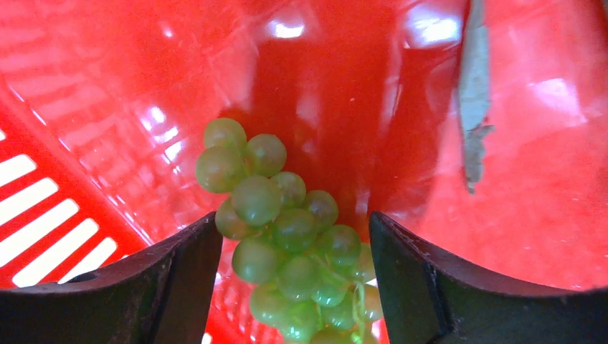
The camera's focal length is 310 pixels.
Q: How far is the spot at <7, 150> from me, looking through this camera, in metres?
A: 0.15 metres
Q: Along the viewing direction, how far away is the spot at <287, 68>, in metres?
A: 0.12 metres
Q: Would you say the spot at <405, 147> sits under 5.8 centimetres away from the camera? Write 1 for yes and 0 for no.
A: 0
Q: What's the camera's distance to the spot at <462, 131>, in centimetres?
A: 12 centimetres
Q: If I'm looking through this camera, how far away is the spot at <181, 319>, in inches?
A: 4 inches
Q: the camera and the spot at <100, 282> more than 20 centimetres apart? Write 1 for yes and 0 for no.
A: 0
